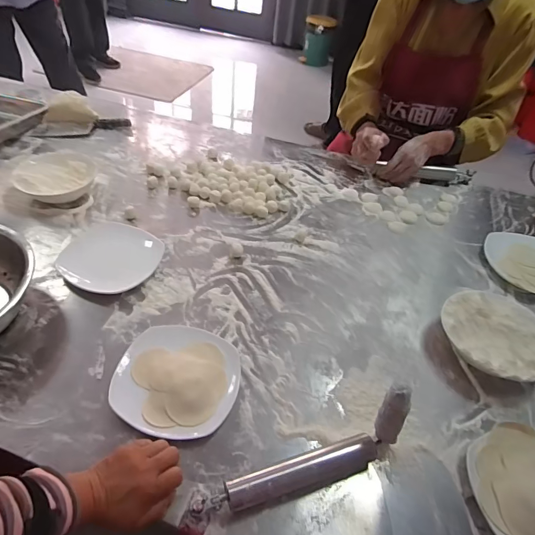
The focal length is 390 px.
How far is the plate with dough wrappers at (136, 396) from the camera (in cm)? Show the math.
Opposite edges: (109, 383), (240, 383)
True size ≈ 19.7 cm
Size in the image = 240 − 109 = 131 px
Depth = focal length × true size ÷ size in the image = 390 × 19.7 ÷ 131 = 58.6 cm
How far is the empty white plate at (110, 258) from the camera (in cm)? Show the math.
Opposite edges: (56, 258), (162, 258)
True size ≈ 20.6 cm
Size in the image = 162 − 56 = 106 px
Depth = focal length × true size ÷ size in the image = 390 × 20.6 ÷ 106 = 75.8 cm
